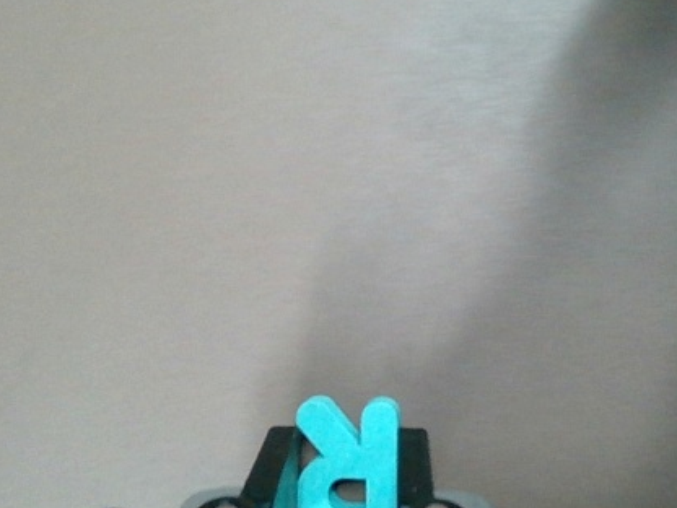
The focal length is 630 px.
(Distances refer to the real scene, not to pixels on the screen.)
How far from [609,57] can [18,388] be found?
18.4 cm

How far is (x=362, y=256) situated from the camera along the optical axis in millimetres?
167

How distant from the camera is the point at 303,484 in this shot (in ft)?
0.50

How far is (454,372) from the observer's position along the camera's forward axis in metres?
0.16

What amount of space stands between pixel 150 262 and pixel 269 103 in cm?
5.5

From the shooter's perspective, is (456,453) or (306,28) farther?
(306,28)

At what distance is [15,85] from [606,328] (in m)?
0.18

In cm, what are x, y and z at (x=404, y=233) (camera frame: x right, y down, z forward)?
(1.8, -0.5, 16.6)

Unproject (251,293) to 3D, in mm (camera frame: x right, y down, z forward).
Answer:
(-23, 11, 172)

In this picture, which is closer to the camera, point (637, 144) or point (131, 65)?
point (637, 144)

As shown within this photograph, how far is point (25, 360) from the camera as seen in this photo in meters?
0.18

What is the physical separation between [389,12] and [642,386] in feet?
0.39

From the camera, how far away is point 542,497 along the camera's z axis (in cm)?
15.2

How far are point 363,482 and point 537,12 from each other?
13.2 centimetres

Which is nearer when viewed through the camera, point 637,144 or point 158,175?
point 637,144

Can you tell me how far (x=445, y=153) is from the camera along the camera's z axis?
0.17 meters

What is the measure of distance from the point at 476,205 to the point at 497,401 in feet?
0.17

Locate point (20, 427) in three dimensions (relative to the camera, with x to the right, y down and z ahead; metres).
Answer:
(-0.087, 0.047, 0.179)

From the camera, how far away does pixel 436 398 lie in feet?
0.52

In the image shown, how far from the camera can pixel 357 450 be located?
15.2cm

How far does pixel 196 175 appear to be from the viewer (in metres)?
0.18
